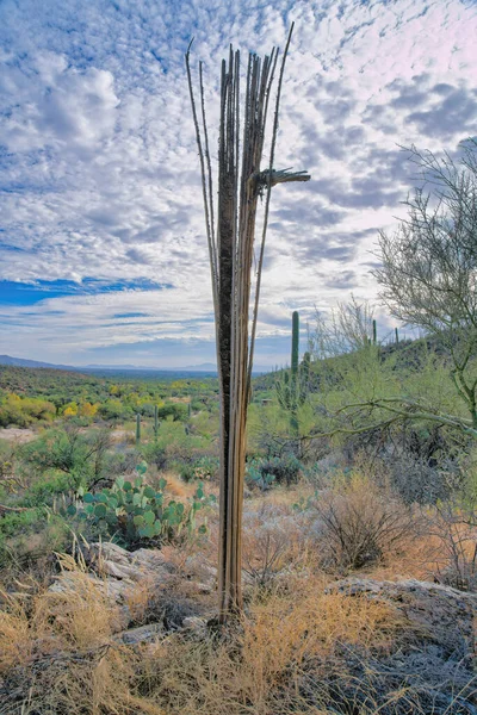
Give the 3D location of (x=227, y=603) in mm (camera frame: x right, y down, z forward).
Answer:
(-64, 1399, 2742)

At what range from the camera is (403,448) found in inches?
328

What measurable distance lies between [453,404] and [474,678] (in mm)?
5463

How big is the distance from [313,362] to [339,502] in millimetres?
5845

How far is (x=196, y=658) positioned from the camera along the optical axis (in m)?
2.58

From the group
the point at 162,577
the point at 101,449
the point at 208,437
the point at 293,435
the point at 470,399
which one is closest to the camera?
the point at 162,577

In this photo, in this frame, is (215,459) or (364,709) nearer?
(364,709)

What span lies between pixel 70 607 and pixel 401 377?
25.9ft

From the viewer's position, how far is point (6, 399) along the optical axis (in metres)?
22.1

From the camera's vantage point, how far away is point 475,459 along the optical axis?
227 inches

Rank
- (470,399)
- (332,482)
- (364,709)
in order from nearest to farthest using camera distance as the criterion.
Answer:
(364,709)
(470,399)
(332,482)

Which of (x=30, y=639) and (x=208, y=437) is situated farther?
(x=208, y=437)

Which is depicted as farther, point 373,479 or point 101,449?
point 101,449

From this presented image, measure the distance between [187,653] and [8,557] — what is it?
7.24 feet

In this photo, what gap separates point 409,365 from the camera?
1030 cm

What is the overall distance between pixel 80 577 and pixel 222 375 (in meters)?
1.84

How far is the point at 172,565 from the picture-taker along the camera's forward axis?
403 cm

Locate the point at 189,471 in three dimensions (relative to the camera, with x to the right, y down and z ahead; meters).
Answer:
(-1.15, 2.65, 11.24)

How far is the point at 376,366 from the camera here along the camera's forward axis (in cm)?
909

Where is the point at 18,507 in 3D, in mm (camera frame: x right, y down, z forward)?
(-2670, 1816, 5859)

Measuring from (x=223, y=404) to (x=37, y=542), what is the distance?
2.57m

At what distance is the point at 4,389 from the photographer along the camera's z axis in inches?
1099

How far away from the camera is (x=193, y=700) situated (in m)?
2.33
